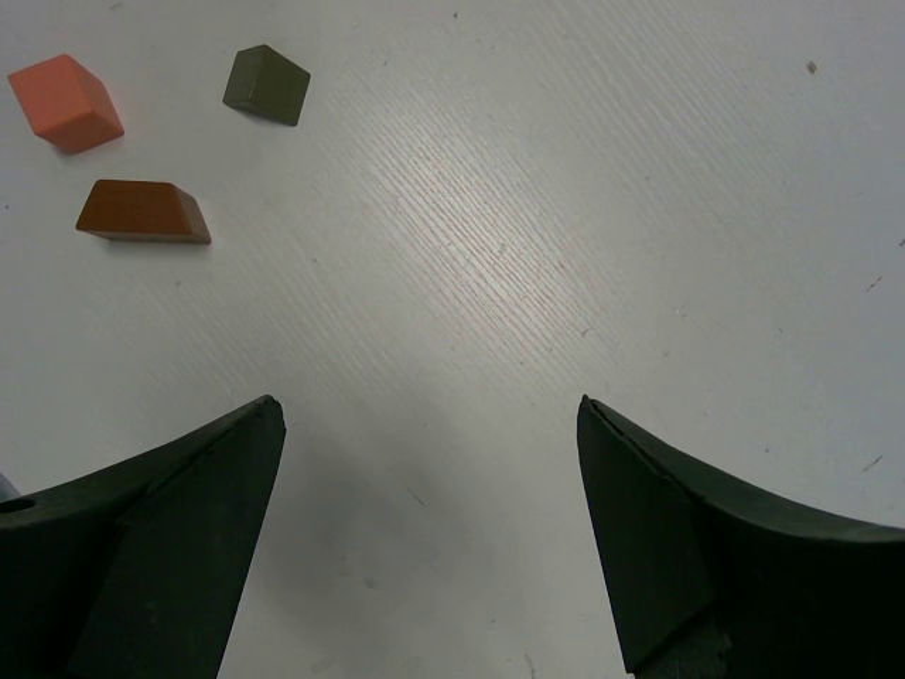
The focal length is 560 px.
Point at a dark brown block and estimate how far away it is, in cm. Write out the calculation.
Position in the image: (123, 211)
Endpoints: (143, 241), (145, 181)
Size in pixels = √((145 − 143)² + (241 − 181)²) = 60 px
Real size ≈ 2.8 cm
Depth = focal length × real size / size in pixels = 560 × 2.8 / 60 = 26.1 cm
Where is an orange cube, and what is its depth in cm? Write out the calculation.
Position in the image: (67, 105)
Endpoints: (28, 121), (105, 87)
Size in pixels = √((105 − 28)² + (121 − 87)²) = 84 px
Real size ≈ 4.0 cm
Depth = focal length × real size / size in pixels = 560 × 4.0 / 84 = 26.7 cm
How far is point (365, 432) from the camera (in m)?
0.300
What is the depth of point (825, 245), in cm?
31.3
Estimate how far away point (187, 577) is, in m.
0.095
